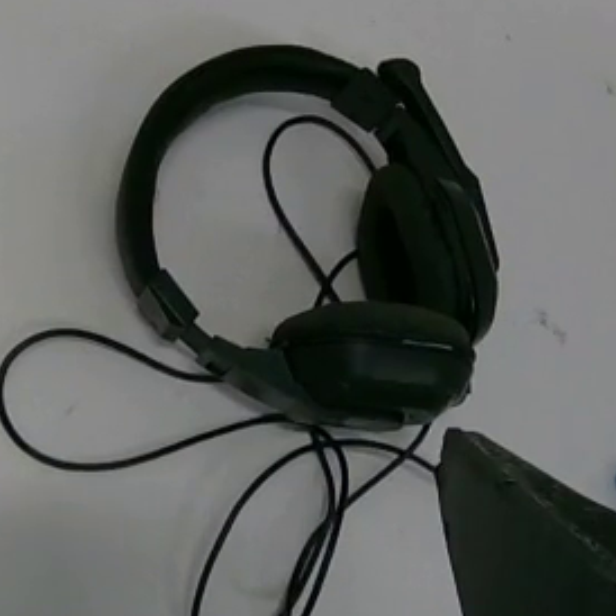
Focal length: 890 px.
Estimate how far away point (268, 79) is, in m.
0.416
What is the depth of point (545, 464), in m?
0.480
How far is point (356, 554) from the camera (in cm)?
42.3
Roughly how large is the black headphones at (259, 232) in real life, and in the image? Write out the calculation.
Real size ≈ 17.3 cm
Edges: (118, 223), (495, 248)
Size in pixels = √((495 − 118)² + (248 − 223)²) = 378 px
